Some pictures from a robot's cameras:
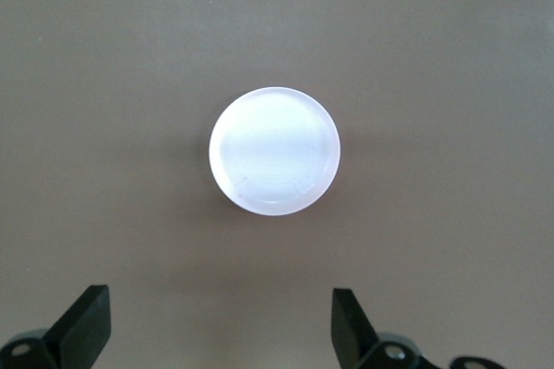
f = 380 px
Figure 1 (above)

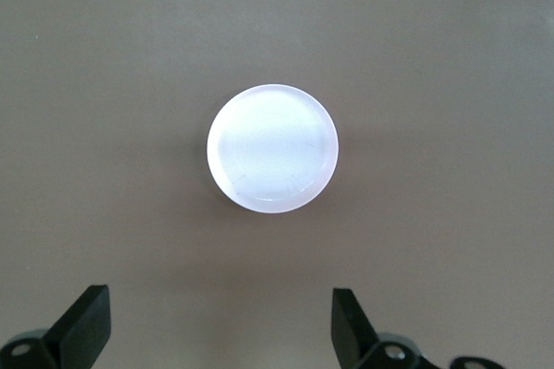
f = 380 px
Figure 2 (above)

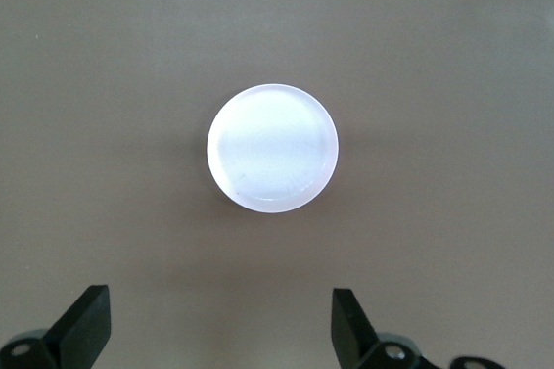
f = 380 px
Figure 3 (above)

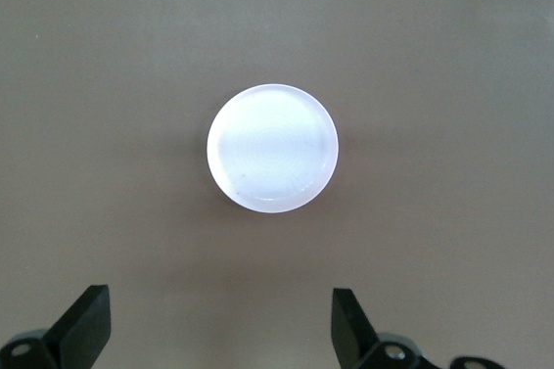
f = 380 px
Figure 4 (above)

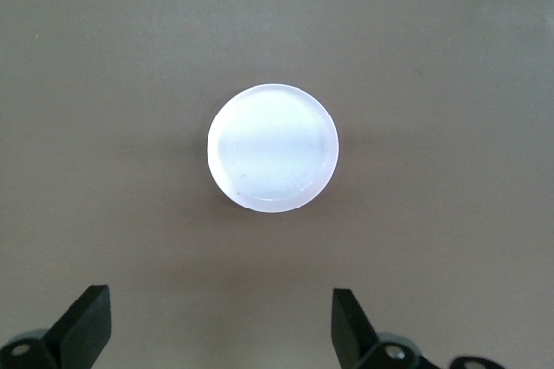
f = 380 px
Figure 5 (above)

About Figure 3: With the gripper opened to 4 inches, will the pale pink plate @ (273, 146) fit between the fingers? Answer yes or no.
no
